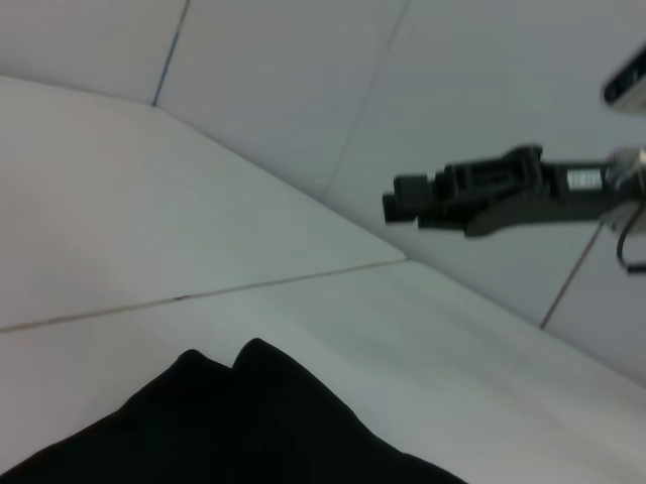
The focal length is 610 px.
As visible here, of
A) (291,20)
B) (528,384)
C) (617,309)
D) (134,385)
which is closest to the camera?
(134,385)

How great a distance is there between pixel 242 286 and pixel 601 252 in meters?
0.472

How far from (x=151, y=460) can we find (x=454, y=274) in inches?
24.51

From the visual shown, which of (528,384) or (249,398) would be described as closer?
(249,398)

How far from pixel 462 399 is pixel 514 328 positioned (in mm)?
276

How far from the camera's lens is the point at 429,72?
2.843 feet

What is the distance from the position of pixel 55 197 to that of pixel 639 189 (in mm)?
480

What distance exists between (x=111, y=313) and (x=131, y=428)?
11.7 centimetres

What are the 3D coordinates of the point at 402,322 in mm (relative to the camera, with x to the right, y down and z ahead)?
(88, 79, 634)

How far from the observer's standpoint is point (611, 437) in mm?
574

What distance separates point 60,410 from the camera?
0.321 metres

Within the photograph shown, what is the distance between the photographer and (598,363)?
2.526 feet

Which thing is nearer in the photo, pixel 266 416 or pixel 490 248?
pixel 266 416

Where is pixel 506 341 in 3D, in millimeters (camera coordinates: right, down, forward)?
(218, 110, 709)

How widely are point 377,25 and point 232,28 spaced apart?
264 millimetres

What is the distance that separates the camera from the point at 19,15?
0.878 m

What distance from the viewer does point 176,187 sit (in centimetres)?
74.6

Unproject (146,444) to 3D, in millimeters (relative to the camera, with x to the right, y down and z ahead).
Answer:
(-89, 104, 325)

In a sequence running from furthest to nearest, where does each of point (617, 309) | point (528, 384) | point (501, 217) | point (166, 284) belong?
point (617, 309)
point (528, 384)
point (166, 284)
point (501, 217)

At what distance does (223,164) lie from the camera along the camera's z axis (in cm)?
94.3

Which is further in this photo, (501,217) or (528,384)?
(528,384)

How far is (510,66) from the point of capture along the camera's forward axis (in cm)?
80.9

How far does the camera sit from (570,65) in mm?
772
